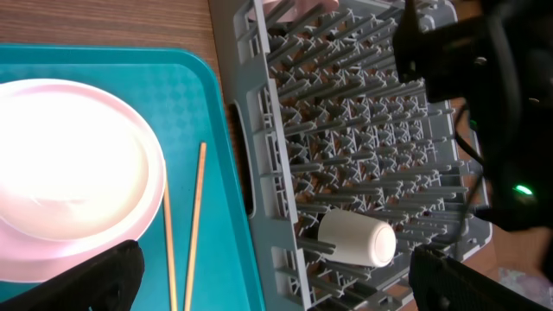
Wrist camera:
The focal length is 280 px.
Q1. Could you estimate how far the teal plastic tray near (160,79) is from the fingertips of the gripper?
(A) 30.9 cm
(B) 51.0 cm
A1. A

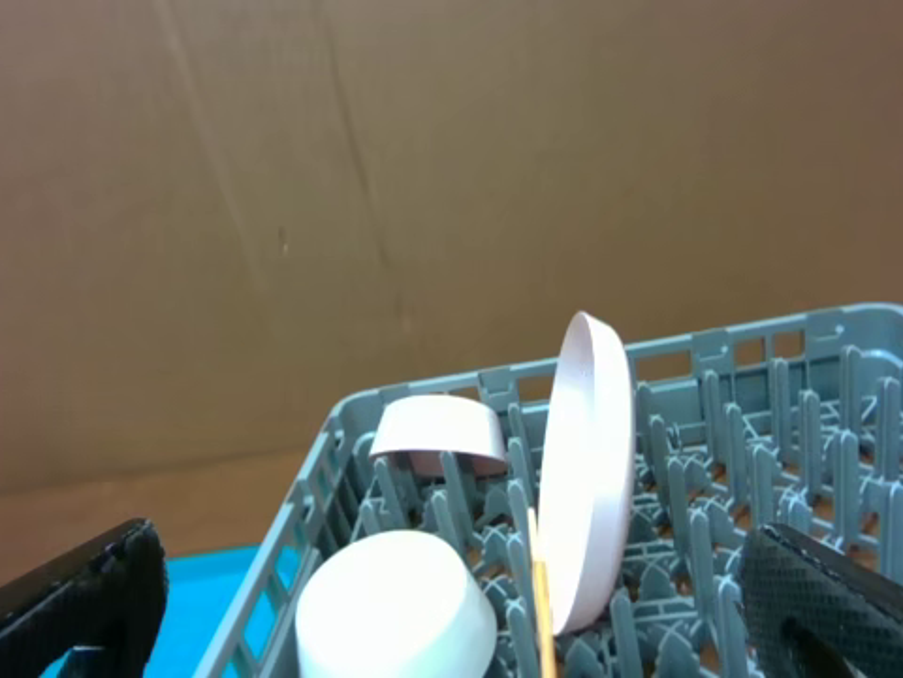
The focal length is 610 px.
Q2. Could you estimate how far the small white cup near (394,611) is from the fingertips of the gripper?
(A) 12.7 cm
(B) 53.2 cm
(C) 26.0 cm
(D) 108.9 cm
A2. C

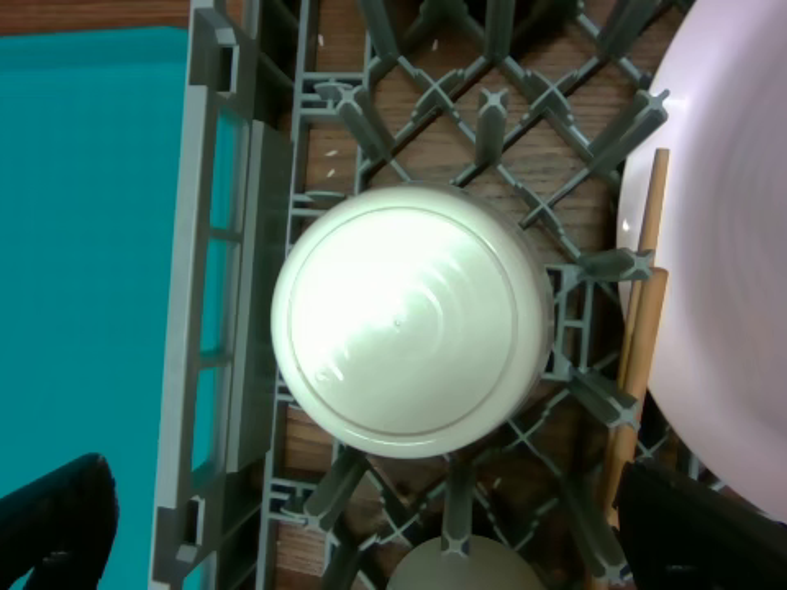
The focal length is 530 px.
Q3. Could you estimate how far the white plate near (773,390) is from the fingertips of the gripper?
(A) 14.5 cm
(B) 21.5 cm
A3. B

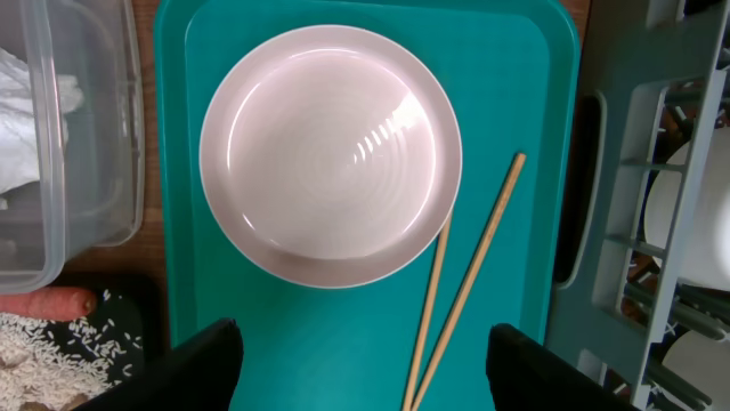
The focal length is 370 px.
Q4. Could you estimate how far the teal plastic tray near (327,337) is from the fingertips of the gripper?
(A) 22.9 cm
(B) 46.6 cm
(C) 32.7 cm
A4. A

